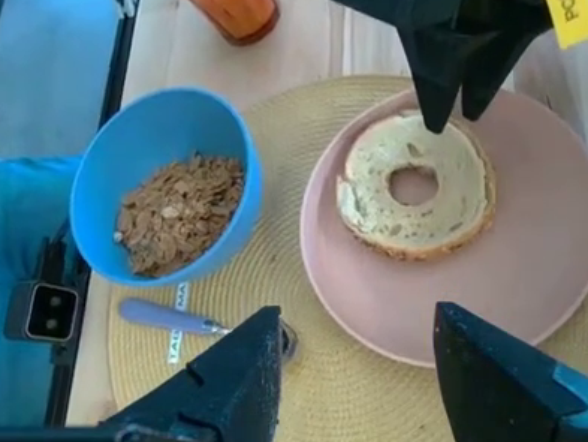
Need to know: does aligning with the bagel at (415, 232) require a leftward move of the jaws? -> No.
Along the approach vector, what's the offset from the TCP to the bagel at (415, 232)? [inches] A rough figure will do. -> 8in.
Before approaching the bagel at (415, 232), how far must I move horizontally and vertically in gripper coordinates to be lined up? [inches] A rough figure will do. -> Right by 2in, down by 2in.
